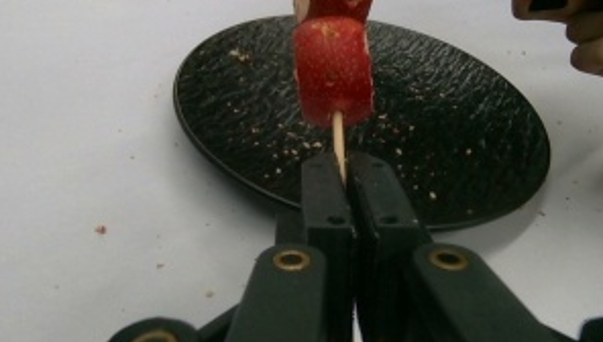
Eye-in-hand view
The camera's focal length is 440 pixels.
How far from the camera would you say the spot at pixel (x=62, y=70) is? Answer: 10.6 inches.
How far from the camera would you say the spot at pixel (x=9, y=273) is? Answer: 6.4 inches.
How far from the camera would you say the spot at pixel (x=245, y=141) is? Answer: 8.6 inches.
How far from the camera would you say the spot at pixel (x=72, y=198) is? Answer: 7.7 inches.
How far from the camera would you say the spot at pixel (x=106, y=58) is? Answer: 11.3 inches.
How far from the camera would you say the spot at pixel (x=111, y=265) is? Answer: 6.8 inches.
